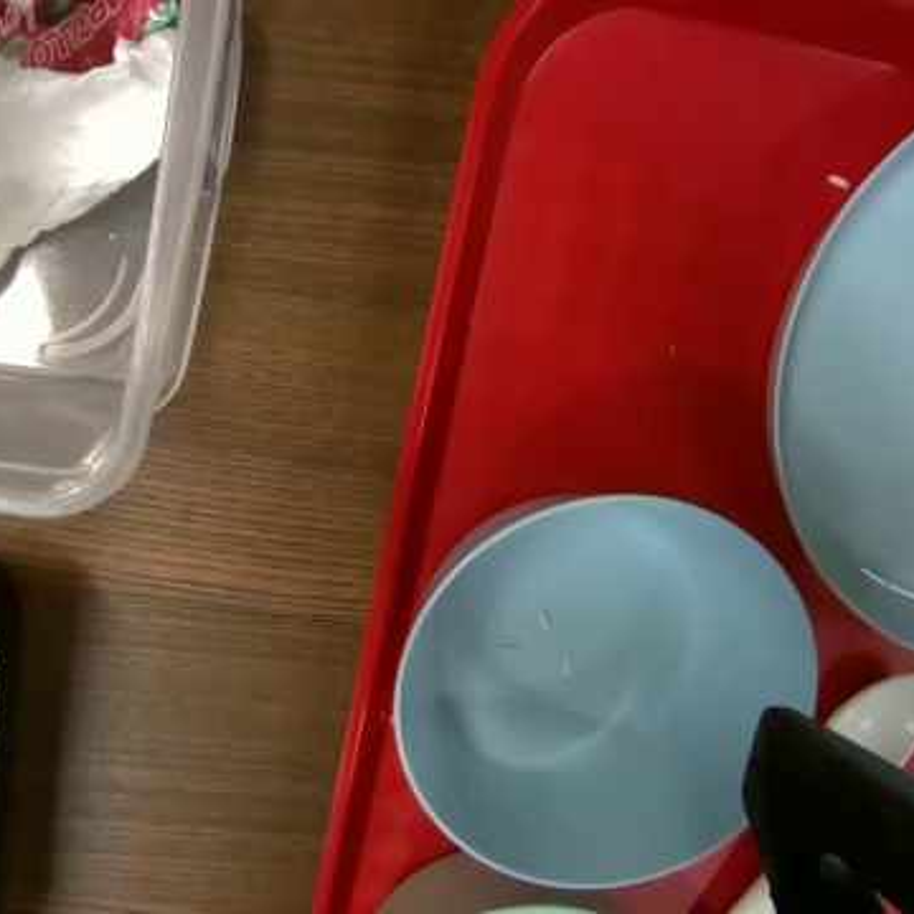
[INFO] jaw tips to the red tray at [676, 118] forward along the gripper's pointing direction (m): 0.190
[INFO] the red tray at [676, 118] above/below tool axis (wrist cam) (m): up 0.056
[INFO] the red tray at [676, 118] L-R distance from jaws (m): right 0.095
